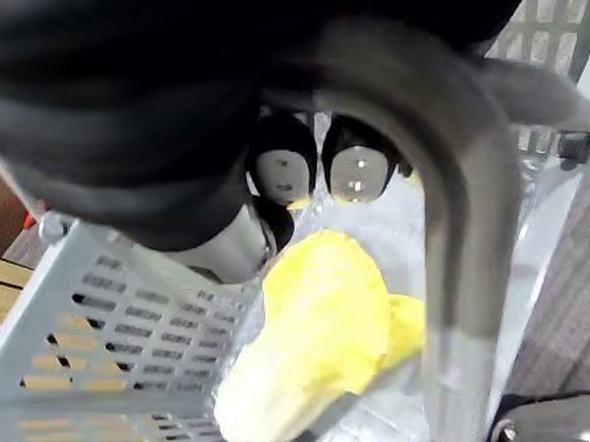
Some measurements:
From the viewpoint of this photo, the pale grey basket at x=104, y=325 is 30 centimeters away.
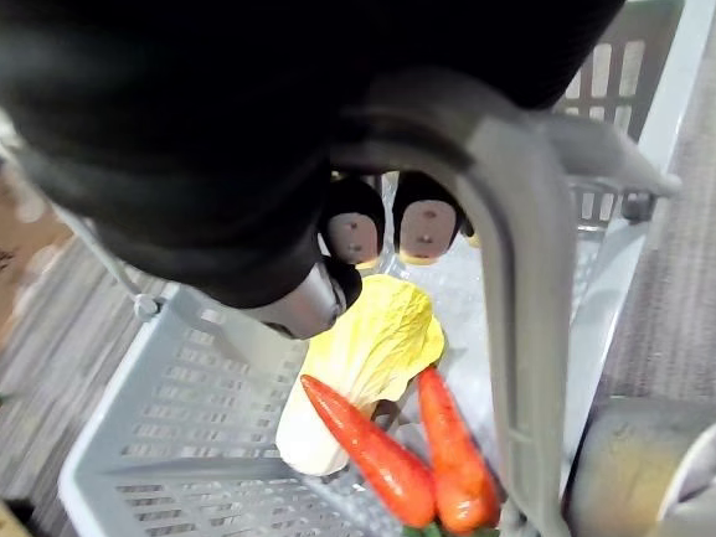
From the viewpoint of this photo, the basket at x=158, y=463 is 28 centimeters away.
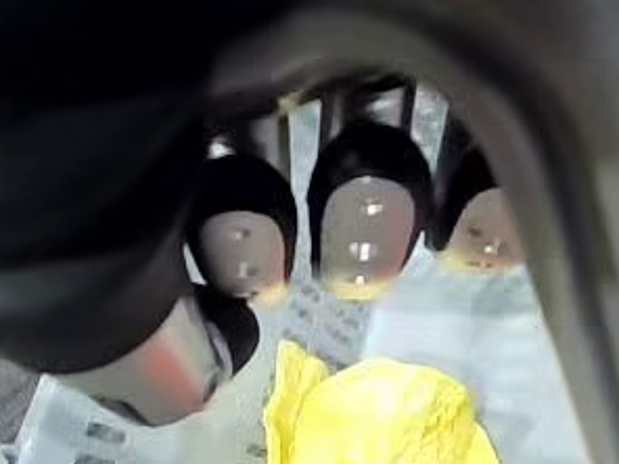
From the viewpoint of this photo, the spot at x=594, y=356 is 7 centimeters away.
